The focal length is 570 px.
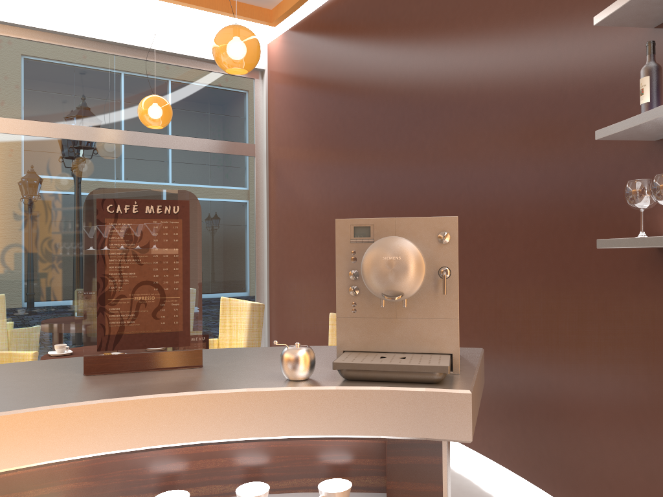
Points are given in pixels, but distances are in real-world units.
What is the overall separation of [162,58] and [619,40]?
482 centimetres

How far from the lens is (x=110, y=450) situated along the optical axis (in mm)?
1043

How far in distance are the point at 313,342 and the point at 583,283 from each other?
11.2 feet

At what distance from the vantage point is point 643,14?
2.13 meters

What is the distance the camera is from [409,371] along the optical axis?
1130 millimetres

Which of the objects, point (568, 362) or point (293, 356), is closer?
point (293, 356)

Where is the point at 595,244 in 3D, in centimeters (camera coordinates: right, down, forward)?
(121, -2, 264)

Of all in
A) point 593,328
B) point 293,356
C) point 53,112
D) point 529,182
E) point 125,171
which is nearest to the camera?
point 293,356

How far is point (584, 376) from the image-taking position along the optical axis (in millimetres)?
2720

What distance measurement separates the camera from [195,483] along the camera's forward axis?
1.27m

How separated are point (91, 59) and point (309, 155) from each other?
2345 millimetres

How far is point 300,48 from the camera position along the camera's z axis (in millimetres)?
5982

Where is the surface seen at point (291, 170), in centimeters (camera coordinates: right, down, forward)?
(-43, -83, 614)

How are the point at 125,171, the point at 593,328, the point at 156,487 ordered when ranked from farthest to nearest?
the point at 125,171, the point at 593,328, the point at 156,487

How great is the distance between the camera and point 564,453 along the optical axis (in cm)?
287

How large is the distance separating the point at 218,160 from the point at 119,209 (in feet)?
17.1

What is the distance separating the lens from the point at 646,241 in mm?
1931

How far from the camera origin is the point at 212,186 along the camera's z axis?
634 centimetres

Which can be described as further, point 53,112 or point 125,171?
point 125,171

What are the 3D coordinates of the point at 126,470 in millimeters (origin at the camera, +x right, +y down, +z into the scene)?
(-436, 472, 1222)

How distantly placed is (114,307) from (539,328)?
7.87 ft

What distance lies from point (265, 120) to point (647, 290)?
16.5 ft

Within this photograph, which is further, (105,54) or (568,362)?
(105,54)
